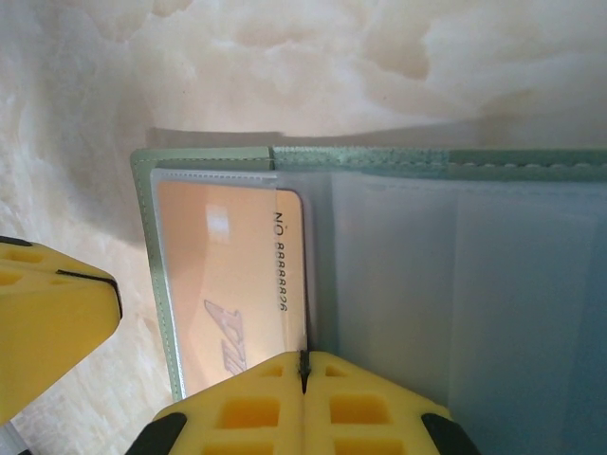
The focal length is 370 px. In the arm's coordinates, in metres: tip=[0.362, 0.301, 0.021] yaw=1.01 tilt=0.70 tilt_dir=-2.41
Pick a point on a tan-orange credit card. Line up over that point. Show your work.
Tan-orange credit card: at (230, 239)
Spot straight below the gripper: (326, 356)
Gap right in the image ~ -0.023 m
Gap up in the image ~ 0.031 m
Image right, in the arm's axes = (cos(yaw), sin(yaw)) = (cos(1.01), sin(1.01)) = (0.532, 0.847)
Image up, in the arm's axes = (-sin(yaw), cos(yaw)) = (-0.847, 0.532)
Move = gap right * image right + gap up * image up = -0.023 * (0.532, 0.847) + 0.031 * (-0.847, 0.532) = (-0.038, -0.003) m
Target = tip + move = (0.362, 0.301) + (-0.038, -0.003) = (0.324, 0.298) m
Distance to move = sqrt((-0.038)**2 + (-0.003)**2) = 0.038 m
Lined up before the move (within 0.02 m)? 0.038 >= 0.02, so no
